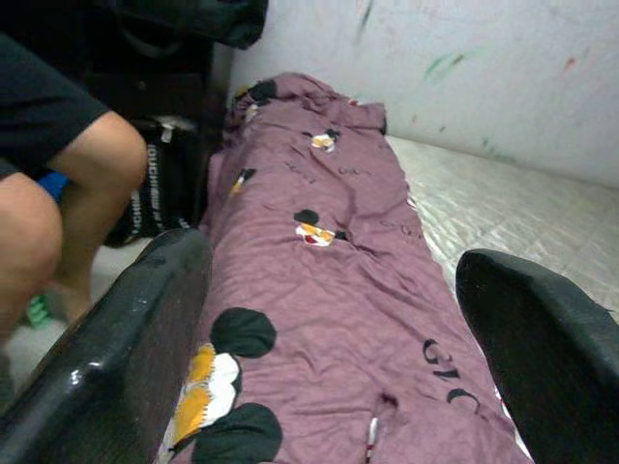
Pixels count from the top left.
**Could you check which is nearer to the camera, the spot at pixel x=252, y=429 or the spot at pixel x=438, y=214?
[a] the spot at pixel x=438, y=214
[b] the spot at pixel x=252, y=429**
b

**Distance of the spot at pixel x=152, y=188 from the lens?
[a] 44.7 in
[b] 29.8 in**
a

**distance camera the spot at pixel x=506, y=330
[a] 0.9 in
[b] 2.1 in
[c] 3.2 in
[d] 1.4 in**
c

**distance camera the spot at pixel x=169, y=310
[a] 2.8 in
[b] 1.7 in**
a

**Let me know the depth of the spot at pixel x=135, y=217.
[a] 85.6 in
[b] 45.0 in
[c] 163.1 in**
b

**If you measured straight from the spot at pixel x=438, y=214 to the spot at pixel x=252, y=429 with a ruler, what would you get?
[a] 50.8 in
[b] 29.6 in
[c] 150.0 in
[d] 87.3 in**
b

**Guess how far the spot at pixel x=159, y=131 is from the lens.
[a] 22.1 in
[b] 41.6 in**
b

